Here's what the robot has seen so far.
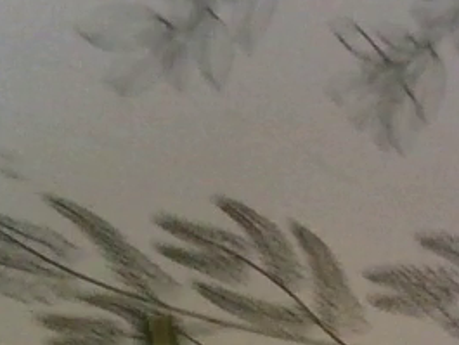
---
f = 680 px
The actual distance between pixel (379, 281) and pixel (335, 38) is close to 3.1 centimetres.
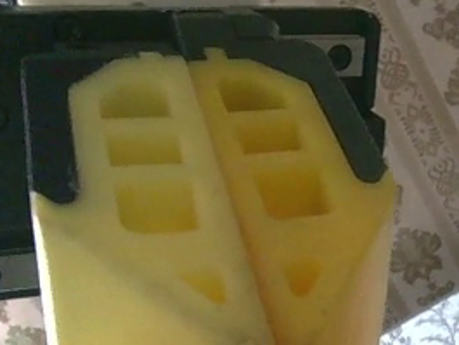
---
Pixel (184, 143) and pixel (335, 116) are 2.6 centimetres apart.
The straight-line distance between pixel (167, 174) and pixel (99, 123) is 1.5 centimetres.
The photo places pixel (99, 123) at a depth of 10.0 centimetres.
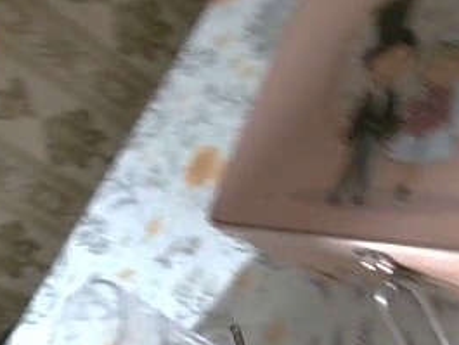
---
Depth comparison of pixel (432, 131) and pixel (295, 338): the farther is pixel (295, 338).
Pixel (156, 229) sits 58.6 centimetres from the camera.
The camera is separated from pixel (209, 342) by 46.4 centimetres.
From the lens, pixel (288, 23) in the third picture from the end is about 7.3 centimetres away.
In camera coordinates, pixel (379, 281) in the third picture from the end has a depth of 8.4 centimetres.
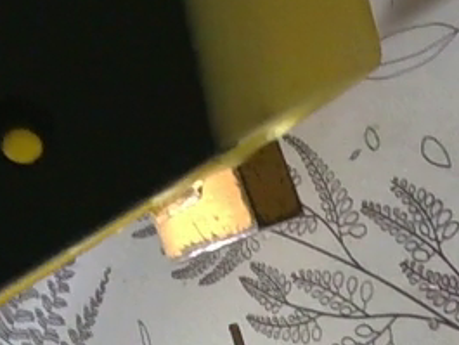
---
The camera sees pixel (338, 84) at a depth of 7.6 centimetres.
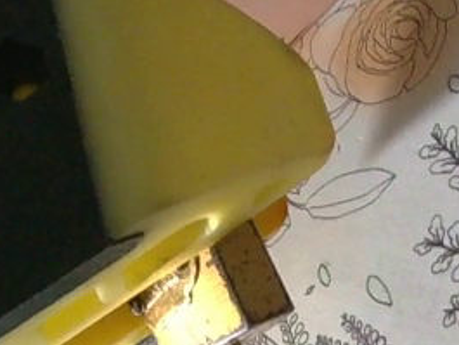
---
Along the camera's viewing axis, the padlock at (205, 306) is 8.7 centimetres out.
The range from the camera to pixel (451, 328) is 9.8 centimetres.
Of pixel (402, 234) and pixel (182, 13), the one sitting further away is pixel (402, 234).
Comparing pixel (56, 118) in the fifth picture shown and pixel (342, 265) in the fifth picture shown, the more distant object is pixel (342, 265) in the fifth picture shown.
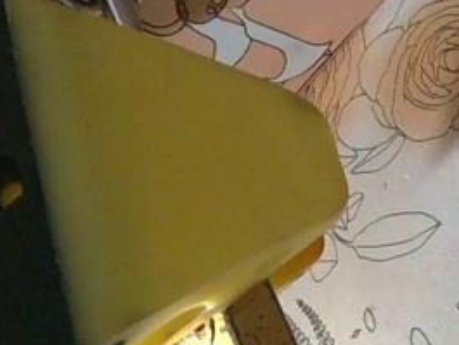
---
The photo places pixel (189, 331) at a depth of 8.4 centimetres.
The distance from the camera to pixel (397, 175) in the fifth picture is 11.6 centimetres.
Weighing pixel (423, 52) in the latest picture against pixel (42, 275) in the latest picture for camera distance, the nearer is pixel (42, 275) in the latest picture.
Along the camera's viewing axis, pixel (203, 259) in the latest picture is 6.6 centimetres out.
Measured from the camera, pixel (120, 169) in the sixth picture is 6.5 centimetres away.
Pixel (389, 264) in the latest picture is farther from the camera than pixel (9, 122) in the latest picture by 5.2 centimetres.
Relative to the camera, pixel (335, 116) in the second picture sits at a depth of 10.7 centimetres.
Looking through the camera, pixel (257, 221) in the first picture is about 8.0 centimetres away.
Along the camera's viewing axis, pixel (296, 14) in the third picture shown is 42.5 centimetres out.
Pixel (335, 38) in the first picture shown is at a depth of 7.4 centimetres.
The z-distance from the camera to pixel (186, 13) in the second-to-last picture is 7.5 centimetres.
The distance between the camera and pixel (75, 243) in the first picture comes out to 7.8 centimetres.
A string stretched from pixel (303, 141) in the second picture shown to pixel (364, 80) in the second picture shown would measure 6.4 centimetres.
